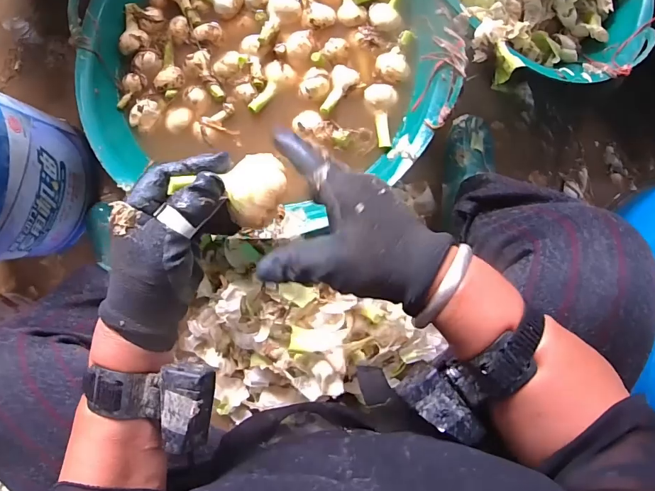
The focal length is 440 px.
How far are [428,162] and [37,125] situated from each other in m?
0.629

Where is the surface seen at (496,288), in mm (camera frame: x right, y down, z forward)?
(105, 28, 254)

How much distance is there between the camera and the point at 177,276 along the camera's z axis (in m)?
0.271

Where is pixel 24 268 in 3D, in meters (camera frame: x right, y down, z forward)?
(-0.594, 0.064, 0.719)

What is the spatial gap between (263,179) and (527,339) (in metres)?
0.203

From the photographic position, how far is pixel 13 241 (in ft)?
1.681

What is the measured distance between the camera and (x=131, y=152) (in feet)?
1.943

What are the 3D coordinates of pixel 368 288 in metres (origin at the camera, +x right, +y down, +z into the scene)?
(0.026, 0.026, 0.269)

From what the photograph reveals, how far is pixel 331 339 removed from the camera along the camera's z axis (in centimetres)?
53.9

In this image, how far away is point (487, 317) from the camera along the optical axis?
24.7cm

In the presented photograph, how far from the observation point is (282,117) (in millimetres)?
606

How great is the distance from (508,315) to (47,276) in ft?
2.631

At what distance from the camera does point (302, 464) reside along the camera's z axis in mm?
300

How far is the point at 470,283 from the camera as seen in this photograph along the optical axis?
0.828ft

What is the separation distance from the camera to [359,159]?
610 mm
